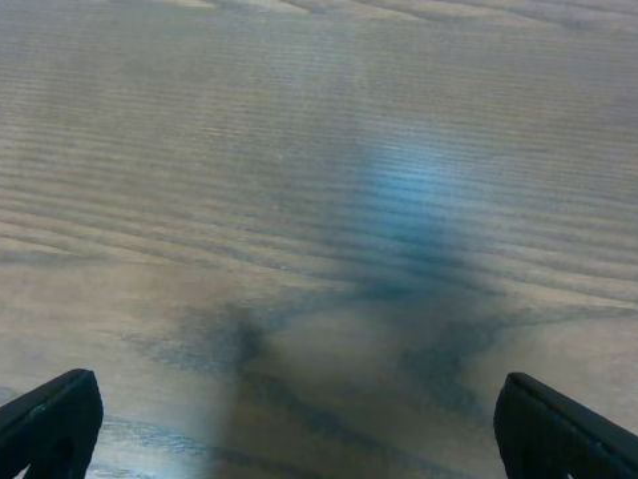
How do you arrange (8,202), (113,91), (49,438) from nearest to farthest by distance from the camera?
1. (49,438)
2. (8,202)
3. (113,91)

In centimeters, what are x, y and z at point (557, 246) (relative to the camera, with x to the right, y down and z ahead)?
(11.2, 0.3, 20.9)

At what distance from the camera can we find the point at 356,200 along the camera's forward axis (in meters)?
0.217

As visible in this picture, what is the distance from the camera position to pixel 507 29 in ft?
0.893

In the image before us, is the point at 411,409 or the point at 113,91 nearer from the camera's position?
the point at 411,409

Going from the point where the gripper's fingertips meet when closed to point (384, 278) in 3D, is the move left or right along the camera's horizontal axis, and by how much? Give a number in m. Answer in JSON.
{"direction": "right", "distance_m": 0.036}

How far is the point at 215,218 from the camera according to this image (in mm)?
210

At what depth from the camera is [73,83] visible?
9.67 inches

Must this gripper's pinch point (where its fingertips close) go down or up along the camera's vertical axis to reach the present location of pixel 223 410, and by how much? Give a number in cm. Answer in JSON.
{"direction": "down", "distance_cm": 3.5}

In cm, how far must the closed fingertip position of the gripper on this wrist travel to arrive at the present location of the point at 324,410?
8.7

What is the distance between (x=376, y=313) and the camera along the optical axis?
192 millimetres

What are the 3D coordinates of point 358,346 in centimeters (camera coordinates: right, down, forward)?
(1.6, 4.6, 18.6)

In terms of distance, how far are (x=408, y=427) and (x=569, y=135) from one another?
17.6 cm

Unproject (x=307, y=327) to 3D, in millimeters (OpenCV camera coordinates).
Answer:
(-5, 39, 188)

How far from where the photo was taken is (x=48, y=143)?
0.744 feet

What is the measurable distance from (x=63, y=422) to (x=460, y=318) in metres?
0.159

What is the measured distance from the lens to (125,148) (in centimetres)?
22.6

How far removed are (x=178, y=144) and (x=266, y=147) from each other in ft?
0.156

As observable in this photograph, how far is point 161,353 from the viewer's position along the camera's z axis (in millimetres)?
181

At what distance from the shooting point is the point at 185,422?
0.170m

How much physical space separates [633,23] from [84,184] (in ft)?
1.110

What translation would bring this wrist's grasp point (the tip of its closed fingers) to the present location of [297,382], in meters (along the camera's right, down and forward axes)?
(-0.003, 0.025, 0.083)

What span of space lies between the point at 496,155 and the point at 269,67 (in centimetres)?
13.7

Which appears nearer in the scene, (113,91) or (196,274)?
(196,274)

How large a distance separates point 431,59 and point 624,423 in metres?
0.206

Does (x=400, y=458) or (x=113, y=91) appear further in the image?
(x=113, y=91)

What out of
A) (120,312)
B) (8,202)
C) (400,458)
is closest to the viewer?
(400,458)
